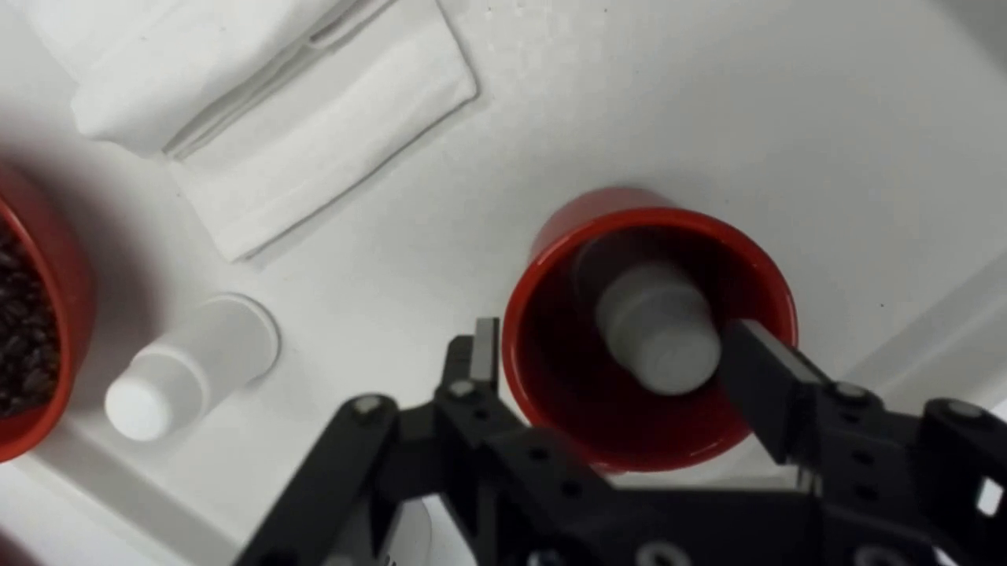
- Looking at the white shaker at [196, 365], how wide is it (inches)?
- Around 1.4 inches.
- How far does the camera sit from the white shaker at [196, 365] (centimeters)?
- Around 23.0 centimeters.
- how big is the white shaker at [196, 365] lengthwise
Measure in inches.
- Around 3.1 inches.
